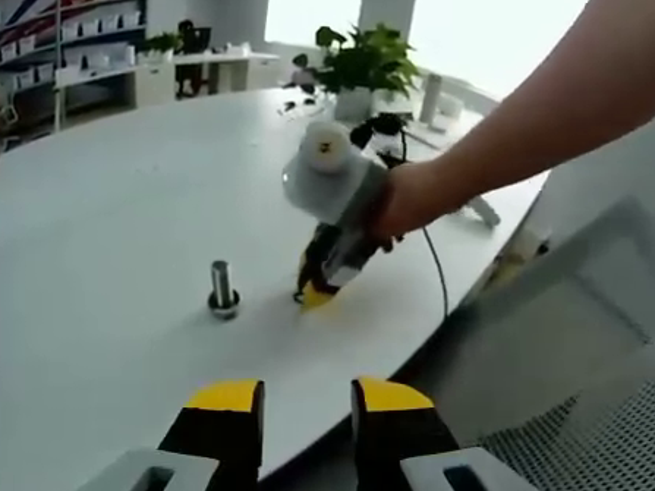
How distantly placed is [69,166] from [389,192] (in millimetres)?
752

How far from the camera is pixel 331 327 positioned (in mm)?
341

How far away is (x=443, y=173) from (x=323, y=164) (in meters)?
0.103

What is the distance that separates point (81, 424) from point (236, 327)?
20.3 centimetres

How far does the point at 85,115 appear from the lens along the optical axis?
313.0cm

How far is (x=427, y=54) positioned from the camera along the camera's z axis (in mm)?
2264

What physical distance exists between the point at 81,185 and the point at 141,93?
253.6 cm

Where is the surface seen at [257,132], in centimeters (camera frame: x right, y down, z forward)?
(-18.9, -31.0, 79.7)

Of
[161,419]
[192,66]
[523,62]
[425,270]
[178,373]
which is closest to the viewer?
[161,419]

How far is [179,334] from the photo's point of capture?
11.62 inches

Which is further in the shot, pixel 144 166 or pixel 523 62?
pixel 523 62

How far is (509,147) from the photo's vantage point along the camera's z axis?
208mm

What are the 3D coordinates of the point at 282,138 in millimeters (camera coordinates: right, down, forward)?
(-116, -281, 778)

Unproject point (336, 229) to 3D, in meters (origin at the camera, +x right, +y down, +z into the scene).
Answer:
(0.009, -0.016, 0.319)

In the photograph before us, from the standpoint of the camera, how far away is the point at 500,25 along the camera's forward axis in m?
1.740

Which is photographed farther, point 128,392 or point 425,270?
point 425,270

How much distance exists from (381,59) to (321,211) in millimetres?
845

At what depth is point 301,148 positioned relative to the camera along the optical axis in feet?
0.750

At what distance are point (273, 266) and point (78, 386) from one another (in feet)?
0.933

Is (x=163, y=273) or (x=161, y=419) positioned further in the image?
(x=163, y=273)

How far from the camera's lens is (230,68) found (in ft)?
10.037

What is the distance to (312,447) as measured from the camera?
0.779 feet

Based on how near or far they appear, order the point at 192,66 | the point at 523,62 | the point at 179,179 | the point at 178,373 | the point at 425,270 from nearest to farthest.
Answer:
the point at 178,373 → the point at 425,270 → the point at 179,179 → the point at 523,62 → the point at 192,66
